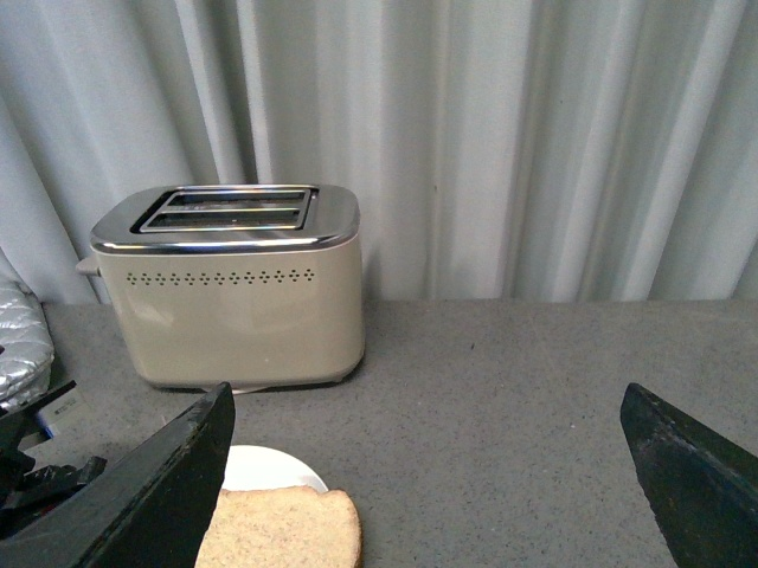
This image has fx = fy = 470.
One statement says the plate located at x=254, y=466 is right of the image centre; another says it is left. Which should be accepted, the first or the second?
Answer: the second
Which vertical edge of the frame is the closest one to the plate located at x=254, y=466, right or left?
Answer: left
